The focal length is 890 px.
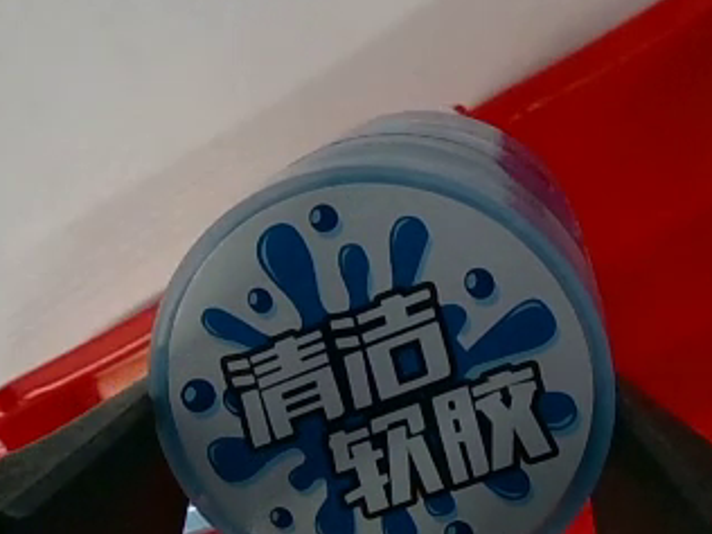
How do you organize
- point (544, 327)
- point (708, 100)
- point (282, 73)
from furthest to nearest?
point (282, 73) → point (708, 100) → point (544, 327)

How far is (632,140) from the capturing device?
1.028ft

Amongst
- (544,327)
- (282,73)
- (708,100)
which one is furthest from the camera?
(282,73)

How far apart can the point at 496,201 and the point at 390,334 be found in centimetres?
2.2

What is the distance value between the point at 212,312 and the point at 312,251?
0.054 ft

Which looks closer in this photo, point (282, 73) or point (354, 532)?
point (354, 532)

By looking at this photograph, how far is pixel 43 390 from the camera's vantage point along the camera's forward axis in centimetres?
28.5

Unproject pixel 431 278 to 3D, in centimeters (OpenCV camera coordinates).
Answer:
(1.0, 0.1, 11.1)

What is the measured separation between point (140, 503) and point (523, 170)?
0.241 ft

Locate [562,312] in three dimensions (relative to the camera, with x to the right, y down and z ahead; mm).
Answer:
(26, 6, 109)

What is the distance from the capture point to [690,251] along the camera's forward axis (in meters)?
0.32

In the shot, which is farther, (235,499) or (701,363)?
(701,363)

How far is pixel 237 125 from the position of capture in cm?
34.1

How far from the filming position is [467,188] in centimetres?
10.8

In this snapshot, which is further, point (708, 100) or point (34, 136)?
point (34, 136)

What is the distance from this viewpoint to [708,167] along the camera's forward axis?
12.20 inches

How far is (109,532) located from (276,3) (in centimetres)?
26.1

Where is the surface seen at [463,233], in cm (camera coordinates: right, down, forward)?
(1.3, -0.4, 10.9)

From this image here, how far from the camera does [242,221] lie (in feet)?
0.38

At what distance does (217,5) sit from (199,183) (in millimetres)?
67

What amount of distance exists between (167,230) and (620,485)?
0.871 feet

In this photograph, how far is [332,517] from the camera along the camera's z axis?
12.2cm

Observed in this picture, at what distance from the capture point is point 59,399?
0.29 meters
